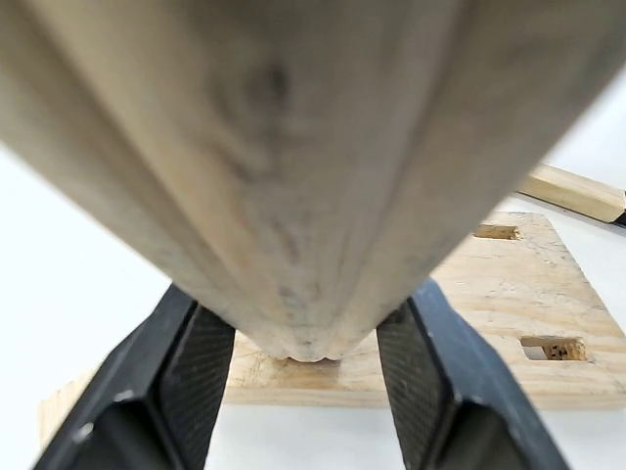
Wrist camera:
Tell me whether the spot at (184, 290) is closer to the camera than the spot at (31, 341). Yes
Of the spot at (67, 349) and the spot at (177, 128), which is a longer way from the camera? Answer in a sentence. Seen from the camera, of the spot at (67, 349) and the spot at (177, 128) the further one is the spot at (67, 349).
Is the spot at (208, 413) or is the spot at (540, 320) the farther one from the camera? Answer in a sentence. Of the spot at (208, 413) and the spot at (540, 320), the one sitting further away is the spot at (540, 320).
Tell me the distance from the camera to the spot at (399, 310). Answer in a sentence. The range from the camera to the spot at (399, 310) is 0.068m.
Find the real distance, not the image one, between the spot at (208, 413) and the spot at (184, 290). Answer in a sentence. Taking depth into account, the spot at (208, 413) and the spot at (184, 290) are 0.031m apart.
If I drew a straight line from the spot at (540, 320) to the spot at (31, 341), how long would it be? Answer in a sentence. The spot at (31, 341) lies at a distance from the spot at (540, 320) of about 0.244m.
